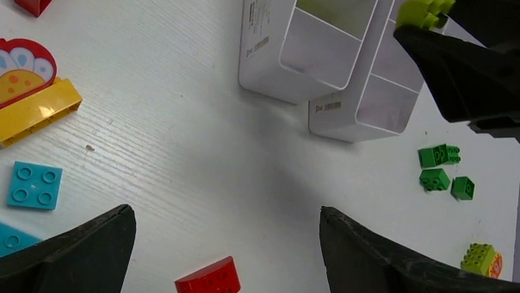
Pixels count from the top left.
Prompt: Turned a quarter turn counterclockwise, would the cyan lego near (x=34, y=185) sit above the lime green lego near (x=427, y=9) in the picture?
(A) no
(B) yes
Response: A

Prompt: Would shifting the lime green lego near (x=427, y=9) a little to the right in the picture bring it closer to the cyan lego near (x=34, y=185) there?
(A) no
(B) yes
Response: A

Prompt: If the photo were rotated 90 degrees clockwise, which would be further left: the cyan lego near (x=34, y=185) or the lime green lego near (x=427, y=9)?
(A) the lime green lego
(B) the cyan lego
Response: B

